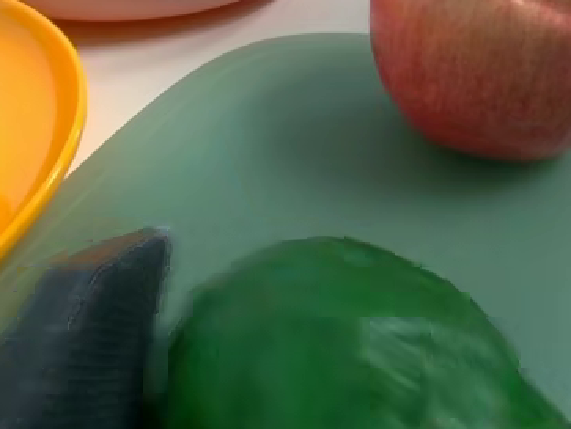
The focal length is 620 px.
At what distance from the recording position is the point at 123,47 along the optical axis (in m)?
0.233

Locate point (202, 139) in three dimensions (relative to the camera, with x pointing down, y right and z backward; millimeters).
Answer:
(-23, -25, -189)

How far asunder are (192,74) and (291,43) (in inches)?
1.60

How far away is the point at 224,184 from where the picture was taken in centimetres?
17.4

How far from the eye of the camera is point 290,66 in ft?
0.716

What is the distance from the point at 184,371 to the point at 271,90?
0.469ft

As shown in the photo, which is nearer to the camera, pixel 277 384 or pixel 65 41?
pixel 277 384

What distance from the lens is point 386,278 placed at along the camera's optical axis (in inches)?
3.28

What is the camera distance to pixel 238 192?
0.171 m

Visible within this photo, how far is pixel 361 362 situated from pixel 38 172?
0.120m

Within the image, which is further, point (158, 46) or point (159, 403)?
point (158, 46)

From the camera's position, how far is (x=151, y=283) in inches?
3.65

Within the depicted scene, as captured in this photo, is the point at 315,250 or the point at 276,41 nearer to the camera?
the point at 315,250

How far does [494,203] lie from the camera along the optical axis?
0.541 ft

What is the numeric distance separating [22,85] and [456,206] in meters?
0.133

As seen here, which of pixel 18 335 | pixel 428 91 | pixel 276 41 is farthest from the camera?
pixel 276 41

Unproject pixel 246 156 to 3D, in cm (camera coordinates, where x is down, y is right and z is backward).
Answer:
(-1.7, -1.1, -18.2)

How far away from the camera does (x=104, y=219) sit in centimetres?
16.5

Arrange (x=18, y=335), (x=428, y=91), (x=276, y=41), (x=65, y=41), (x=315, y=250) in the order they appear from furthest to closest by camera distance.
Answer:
(x=276, y=41)
(x=65, y=41)
(x=428, y=91)
(x=315, y=250)
(x=18, y=335)

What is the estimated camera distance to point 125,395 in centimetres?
8.0

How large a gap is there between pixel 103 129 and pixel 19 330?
0.444 ft

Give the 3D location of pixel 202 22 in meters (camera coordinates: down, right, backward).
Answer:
(-0.077, -0.033, -0.246)

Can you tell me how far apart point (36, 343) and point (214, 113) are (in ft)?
0.457
